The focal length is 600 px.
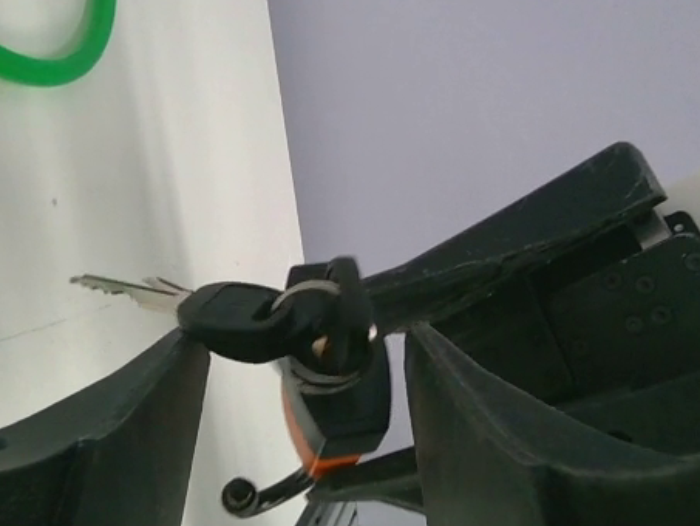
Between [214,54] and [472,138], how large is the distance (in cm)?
29.2

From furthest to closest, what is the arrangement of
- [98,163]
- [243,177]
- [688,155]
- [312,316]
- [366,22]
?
[366,22], [688,155], [243,177], [98,163], [312,316]

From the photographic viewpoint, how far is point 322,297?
12.6 cm

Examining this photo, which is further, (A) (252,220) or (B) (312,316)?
(A) (252,220)

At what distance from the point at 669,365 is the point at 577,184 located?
0.193ft

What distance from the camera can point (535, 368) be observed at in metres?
0.198

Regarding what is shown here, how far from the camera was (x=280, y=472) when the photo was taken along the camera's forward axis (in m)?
0.505

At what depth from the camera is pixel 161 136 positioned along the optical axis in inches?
14.78

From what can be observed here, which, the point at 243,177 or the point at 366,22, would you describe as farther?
the point at 366,22

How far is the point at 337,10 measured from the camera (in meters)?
0.648

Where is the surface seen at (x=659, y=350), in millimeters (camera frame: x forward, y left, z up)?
(179, -90, -25)

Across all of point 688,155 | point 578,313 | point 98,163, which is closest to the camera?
point 578,313

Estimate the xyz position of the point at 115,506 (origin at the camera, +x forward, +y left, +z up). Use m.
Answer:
(0.082, 0.033, -0.034)

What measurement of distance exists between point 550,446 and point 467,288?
0.366 feet

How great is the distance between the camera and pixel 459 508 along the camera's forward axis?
9.9 cm

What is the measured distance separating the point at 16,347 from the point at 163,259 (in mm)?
127

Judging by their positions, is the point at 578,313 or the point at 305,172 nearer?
the point at 578,313

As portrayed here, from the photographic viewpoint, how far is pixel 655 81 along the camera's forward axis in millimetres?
592

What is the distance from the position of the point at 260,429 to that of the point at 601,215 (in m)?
0.360

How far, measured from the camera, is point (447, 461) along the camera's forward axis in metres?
0.108

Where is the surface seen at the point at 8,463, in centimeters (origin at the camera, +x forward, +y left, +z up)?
(6.3, 3.7, -2.2)

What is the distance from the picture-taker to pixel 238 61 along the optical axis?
1.688 feet

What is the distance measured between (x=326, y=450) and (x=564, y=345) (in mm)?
94
